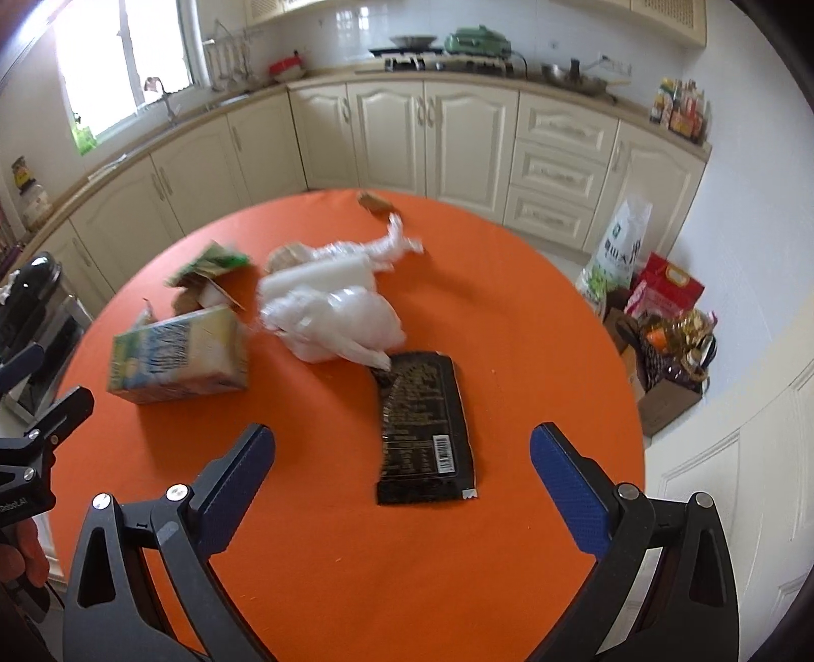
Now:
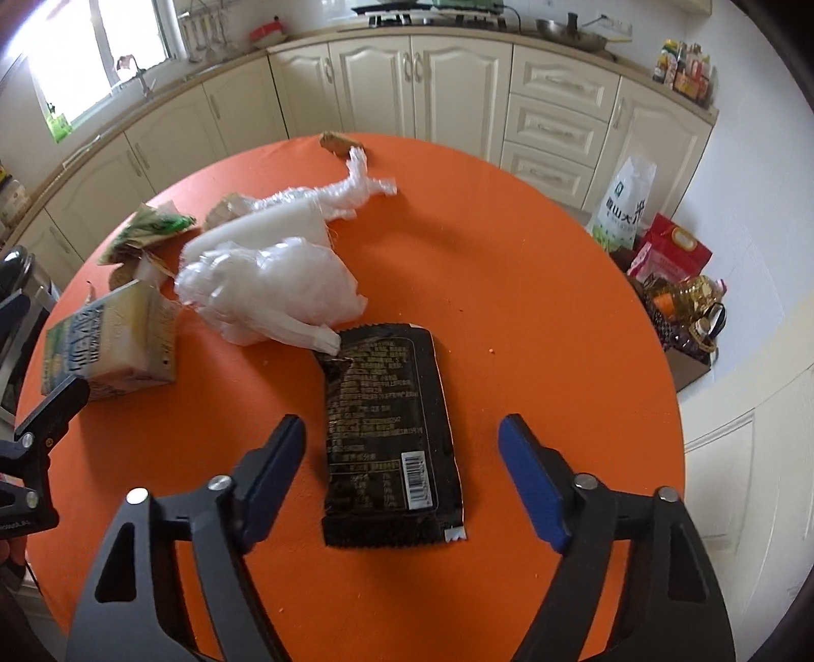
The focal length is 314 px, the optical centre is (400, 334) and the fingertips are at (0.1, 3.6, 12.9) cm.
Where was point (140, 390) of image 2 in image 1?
[214, 393]
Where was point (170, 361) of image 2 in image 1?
[246, 371]
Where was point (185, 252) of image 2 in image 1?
[262, 288]
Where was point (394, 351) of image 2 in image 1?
[427, 369]
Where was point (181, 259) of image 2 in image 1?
[258, 293]
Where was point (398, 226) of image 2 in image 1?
[425, 279]
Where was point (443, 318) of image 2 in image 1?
[461, 349]
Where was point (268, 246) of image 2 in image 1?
[336, 291]
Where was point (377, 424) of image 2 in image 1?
[417, 417]
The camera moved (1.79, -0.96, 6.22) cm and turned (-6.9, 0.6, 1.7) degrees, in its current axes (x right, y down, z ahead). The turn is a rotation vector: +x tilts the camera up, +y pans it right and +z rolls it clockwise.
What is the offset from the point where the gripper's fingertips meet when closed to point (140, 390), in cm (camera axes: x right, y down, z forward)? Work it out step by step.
Match in image 1: (214, 393)
Lens distortion: too large to triangulate
Estimated depth: about 13.9 cm
Right of the camera: about -15.6 cm
Down from the camera: about 3.3 cm
Offset = (right, down, depth) - fingertips = (-15.6, 3.3, 13.9) - (0.1, 3.6, 12.9) = (-15.7, -0.3, 1.0) cm
Between the fingers? no
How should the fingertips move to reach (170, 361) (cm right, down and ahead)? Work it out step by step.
Match in image 1: (246, 371)
Lens distortion: too large to triangulate
Estimated depth: about 14.1 cm
Right of the camera: about -12.8 cm
Down from the camera: about 1.5 cm
Offset = (right, down, depth) - fingertips = (-12.8, 1.5, 14.1) - (0.1, 3.6, 12.9) = (-12.9, -2.1, 1.2) cm
Between the fingers? no
